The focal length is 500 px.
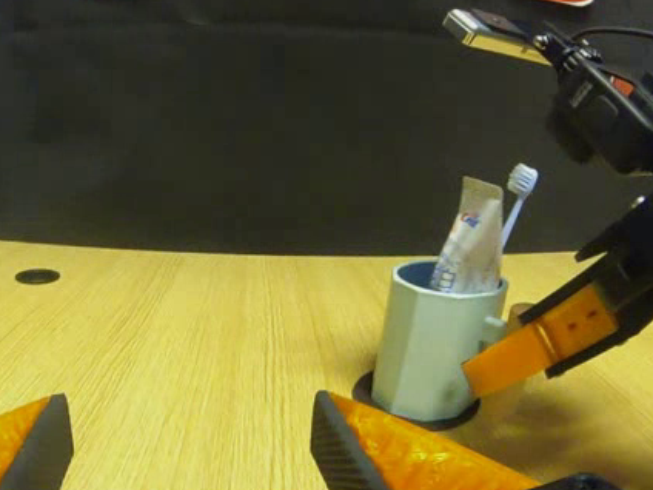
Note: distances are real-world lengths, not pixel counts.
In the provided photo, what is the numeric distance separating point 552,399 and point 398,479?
0.946 ft

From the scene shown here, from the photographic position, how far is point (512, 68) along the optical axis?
1.886 feet

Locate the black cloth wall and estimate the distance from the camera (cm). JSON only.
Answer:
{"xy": [125, 119], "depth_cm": 52.9}

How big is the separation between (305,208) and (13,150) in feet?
1.267

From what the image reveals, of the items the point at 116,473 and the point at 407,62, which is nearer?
the point at 116,473

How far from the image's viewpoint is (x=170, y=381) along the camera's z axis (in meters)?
0.329

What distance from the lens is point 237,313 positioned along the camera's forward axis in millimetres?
463

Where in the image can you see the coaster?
(365, 392)

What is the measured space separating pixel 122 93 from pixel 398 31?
0.342m

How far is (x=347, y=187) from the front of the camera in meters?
0.611

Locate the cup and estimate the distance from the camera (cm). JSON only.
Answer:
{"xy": [425, 341], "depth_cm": 30.7}

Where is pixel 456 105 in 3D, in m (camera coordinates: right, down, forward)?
(0.172, -0.190, 0.586)

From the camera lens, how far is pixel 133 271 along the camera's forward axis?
53.9cm

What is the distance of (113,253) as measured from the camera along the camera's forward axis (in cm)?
59.0

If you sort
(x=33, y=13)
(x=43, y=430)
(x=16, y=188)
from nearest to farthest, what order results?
(x=43, y=430) → (x=33, y=13) → (x=16, y=188)

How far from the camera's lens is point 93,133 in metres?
0.529

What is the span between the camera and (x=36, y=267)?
510 mm

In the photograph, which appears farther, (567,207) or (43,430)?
(567,207)

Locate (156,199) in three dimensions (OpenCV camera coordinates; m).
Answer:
(-0.208, -0.062, 0.576)

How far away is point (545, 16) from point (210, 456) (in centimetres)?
66.3
